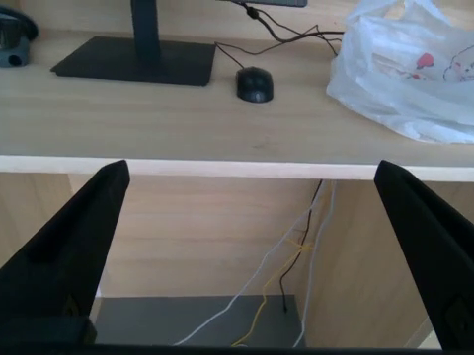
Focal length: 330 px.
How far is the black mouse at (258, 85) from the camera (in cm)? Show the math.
True span ≈ 5.0 cm
Edges: (236, 85), (273, 85)
Span in the image = 273 − 236 = 37 px
Depth = focal length × true span ÷ span in the image = 330 × 5.0 ÷ 37 = 44.6 cm
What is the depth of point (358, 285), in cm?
79.3
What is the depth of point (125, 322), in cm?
117.0
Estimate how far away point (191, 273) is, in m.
1.172
